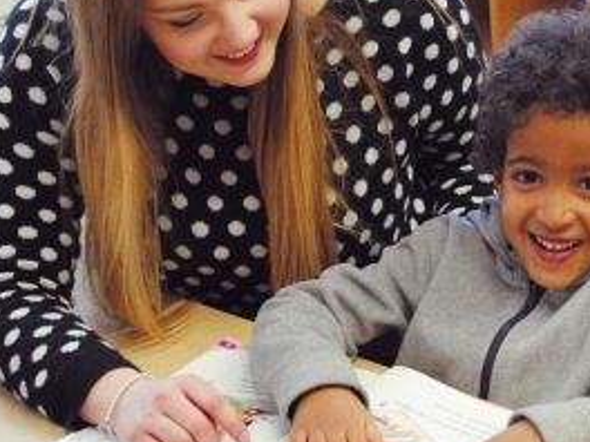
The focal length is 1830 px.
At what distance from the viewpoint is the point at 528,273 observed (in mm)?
1608

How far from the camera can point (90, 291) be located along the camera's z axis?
1.82 m

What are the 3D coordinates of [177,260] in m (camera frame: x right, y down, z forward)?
(-0.12, 0.04, 1.83)

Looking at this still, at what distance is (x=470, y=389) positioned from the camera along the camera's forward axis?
5.29 feet

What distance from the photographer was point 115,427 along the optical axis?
1.53 m

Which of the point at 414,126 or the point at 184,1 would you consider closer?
the point at 184,1

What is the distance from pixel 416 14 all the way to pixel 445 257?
262 millimetres

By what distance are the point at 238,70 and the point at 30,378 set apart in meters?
0.32

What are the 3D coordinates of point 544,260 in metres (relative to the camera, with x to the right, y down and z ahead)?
(0.22, 0.03, 1.57)

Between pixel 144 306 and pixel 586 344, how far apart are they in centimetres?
43

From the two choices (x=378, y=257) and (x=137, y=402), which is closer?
(x=137, y=402)

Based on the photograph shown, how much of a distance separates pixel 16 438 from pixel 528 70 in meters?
0.54

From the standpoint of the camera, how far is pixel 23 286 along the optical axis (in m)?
1.73

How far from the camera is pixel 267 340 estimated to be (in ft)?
5.24

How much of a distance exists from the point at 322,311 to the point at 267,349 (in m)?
0.08

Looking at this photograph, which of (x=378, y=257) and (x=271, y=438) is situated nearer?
(x=271, y=438)

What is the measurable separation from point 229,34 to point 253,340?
10.9 inches

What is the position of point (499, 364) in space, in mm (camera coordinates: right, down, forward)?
(178, 126, 1587)

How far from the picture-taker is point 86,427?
1583 mm

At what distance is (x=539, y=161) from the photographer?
1.55 metres

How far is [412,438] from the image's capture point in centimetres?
146
